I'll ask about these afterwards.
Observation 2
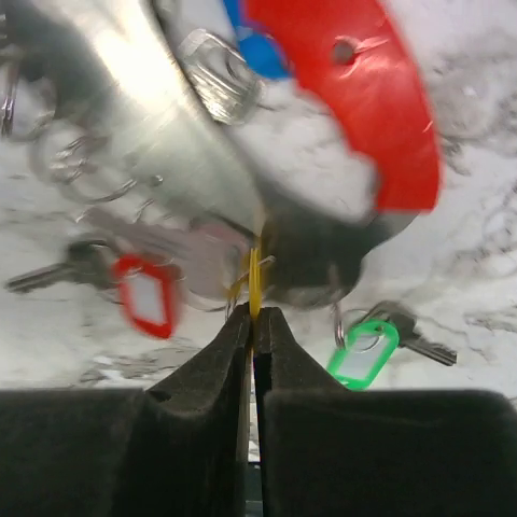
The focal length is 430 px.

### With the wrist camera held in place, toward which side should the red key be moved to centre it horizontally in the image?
right

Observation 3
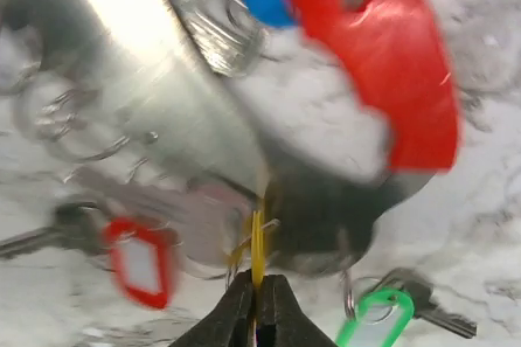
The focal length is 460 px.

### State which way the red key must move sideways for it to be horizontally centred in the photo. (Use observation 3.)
right

